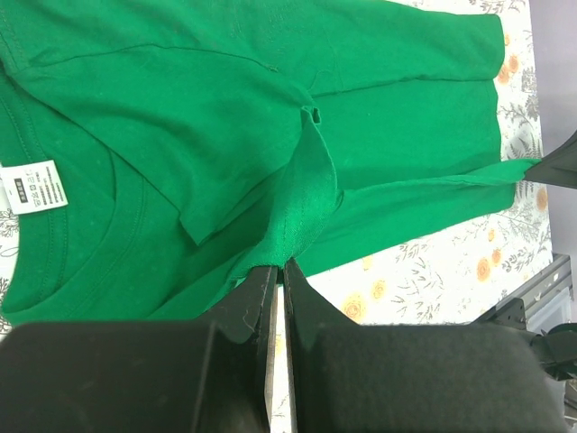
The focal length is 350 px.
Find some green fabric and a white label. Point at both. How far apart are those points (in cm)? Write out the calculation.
Green fabric: pixel (225, 137), depth ≈ 28.6 cm
White label: pixel (32, 185), depth ≈ 22.3 cm
Offset across the image ≈ 12.2 cm
Depth offset = 28.6 - 22.3 = 6.3 cm
Total distance = sqrt(offset across the image^2 + depth offset^2) = sqrt(12.2^2 + 6.3^2) = 13.7 cm
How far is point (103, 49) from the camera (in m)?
0.24
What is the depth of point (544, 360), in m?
0.44
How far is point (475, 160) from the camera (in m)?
0.50
